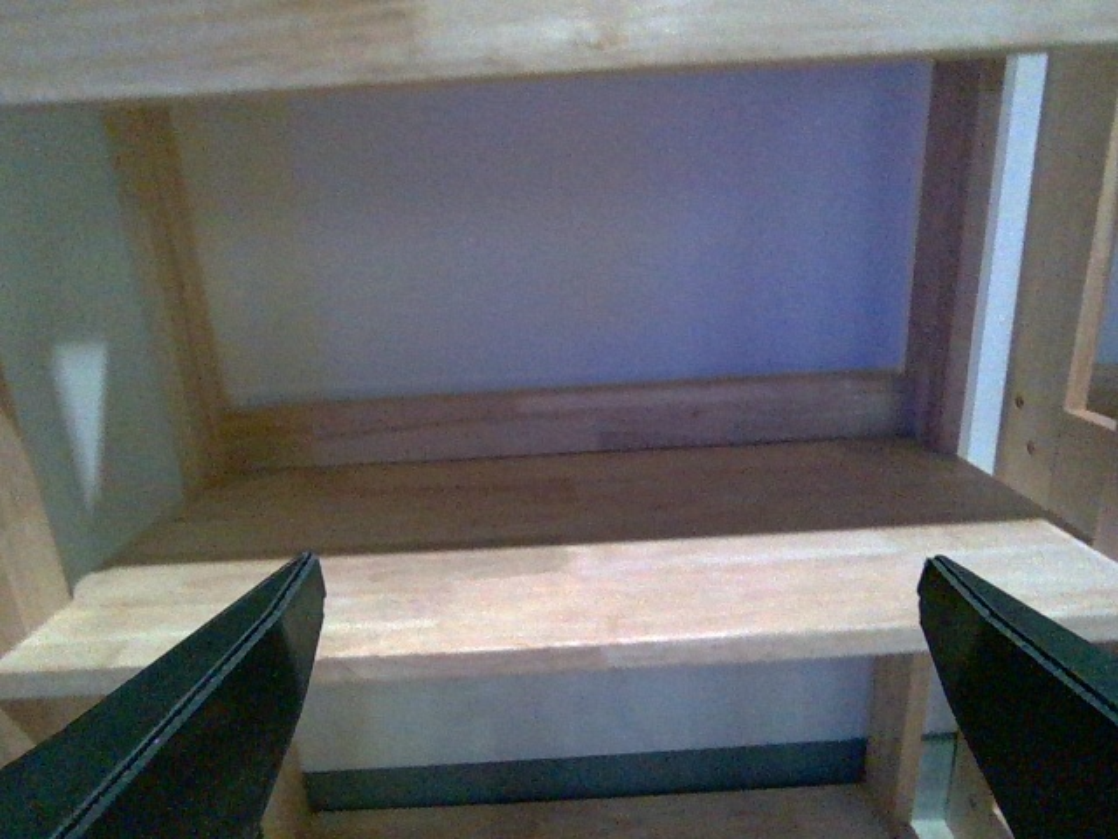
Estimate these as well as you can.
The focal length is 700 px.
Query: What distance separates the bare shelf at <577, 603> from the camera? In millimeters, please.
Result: 393
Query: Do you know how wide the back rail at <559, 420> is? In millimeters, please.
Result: 57
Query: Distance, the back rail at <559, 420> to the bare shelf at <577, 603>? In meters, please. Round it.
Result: 0.25
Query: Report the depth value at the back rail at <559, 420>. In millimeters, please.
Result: 617
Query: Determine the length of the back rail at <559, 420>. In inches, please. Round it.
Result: 24
